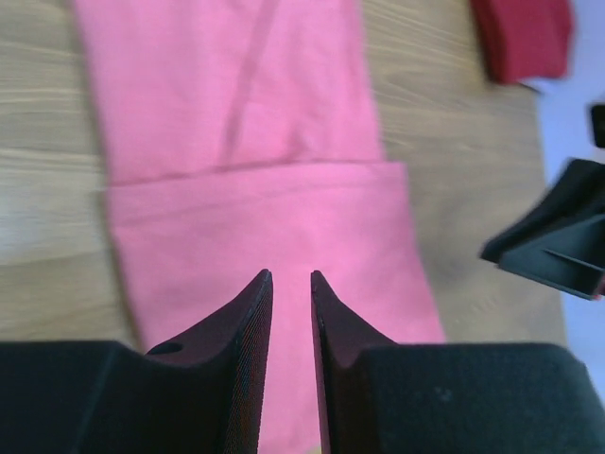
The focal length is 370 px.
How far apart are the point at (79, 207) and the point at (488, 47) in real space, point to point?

55.3 cm

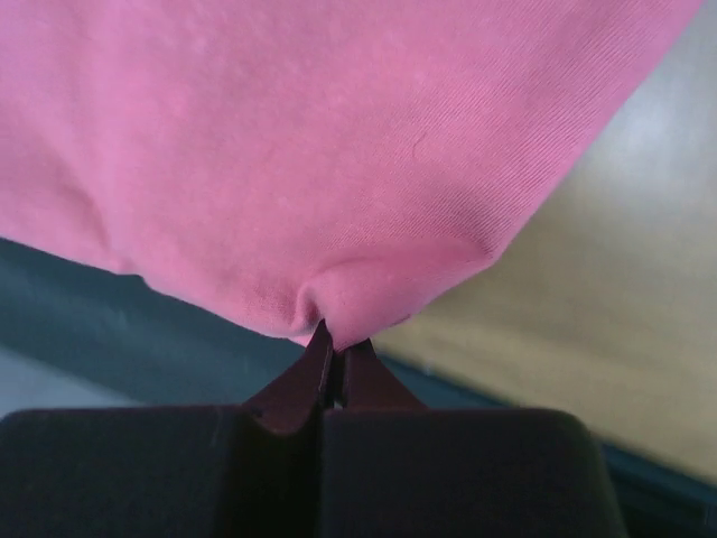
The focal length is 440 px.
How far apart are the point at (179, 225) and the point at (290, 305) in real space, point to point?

4.5 cm

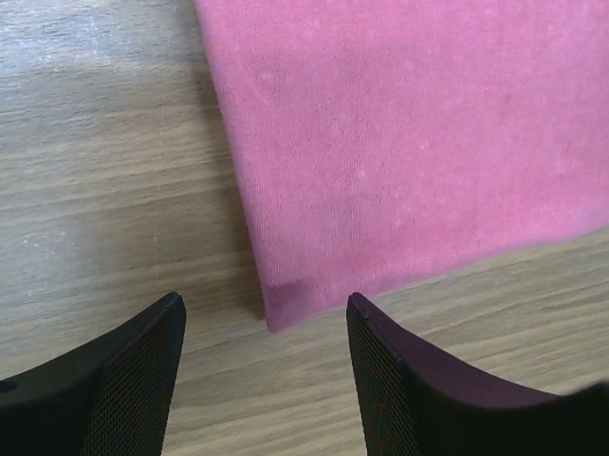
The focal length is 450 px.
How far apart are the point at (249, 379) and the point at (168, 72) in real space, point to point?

12.2 cm

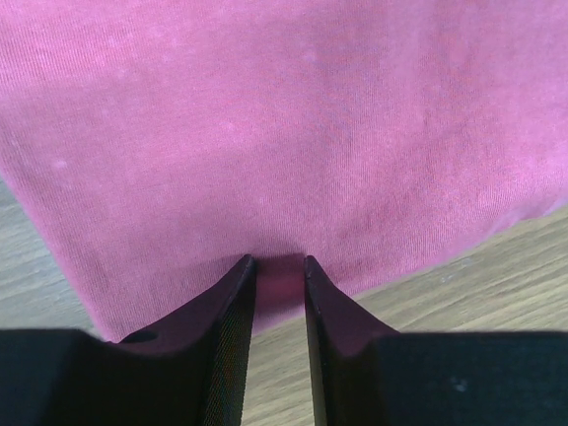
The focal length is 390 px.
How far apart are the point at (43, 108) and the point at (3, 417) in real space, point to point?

11.1 cm

